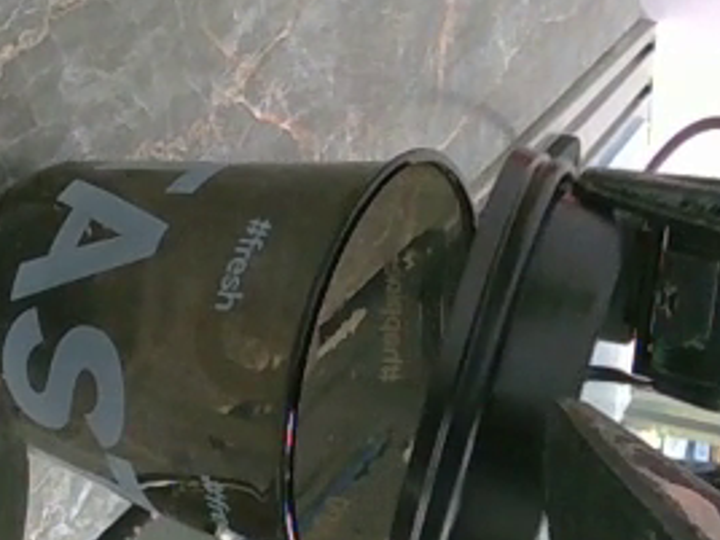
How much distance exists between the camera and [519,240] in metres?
0.182

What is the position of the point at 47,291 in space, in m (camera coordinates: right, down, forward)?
(-0.061, 0.004, 0.224)

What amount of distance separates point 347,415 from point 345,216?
3.3 centimetres

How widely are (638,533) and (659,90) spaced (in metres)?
0.765

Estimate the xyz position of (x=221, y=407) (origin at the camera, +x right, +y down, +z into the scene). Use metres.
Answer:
(-0.024, 0.023, 0.196)

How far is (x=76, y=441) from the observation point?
223 mm

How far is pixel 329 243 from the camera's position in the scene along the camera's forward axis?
19.4cm

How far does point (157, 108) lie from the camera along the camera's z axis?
30.0 cm

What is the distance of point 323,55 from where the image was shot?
0.377 metres

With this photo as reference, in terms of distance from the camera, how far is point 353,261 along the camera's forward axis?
19.5cm

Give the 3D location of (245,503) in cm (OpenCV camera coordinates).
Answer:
(-2.0, 4.0, 19.7)

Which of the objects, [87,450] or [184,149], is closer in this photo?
[87,450]

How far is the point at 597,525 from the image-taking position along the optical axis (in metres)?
0.123

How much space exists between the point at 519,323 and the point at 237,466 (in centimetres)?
5.4

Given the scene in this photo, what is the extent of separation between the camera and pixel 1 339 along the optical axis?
23.1 centimetres

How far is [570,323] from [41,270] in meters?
0.106

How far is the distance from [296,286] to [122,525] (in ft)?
0.503

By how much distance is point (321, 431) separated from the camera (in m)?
0.194

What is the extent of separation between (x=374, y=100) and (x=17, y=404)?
0.221 m
